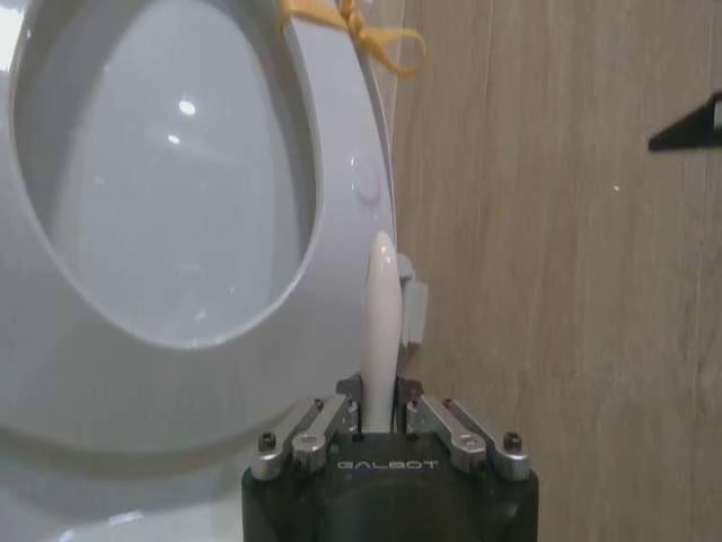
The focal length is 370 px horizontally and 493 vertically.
Camera-wise, the toilet brush seen at (x=379, y=329) or the spot at (x=421, y=227), which is closer?
toilet brush seen at (x=379, y=329)
Camera-wise, the spot at (x=65, y=206) or the spot at (x=449, y=367), which is closer?
spot at (x=65, y=206)
Camera-wise, the spot at (x=360, y=168) or the spot at (x=507, y=141), which is closer?
spot at (x=360, y=168)
